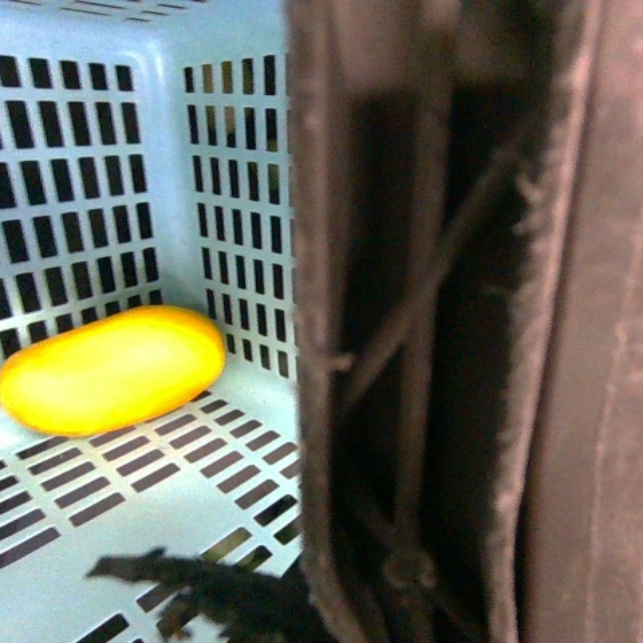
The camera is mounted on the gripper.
What's the minimum gripper opening that fits around the mango at x=106, y=369? A rough figure will do.
Answer: Roughly 2 inches.
I want to know how far the mango at x=106, y=369 is from the camera. A rough figure will do.
Answer: Roughly 11 inches.
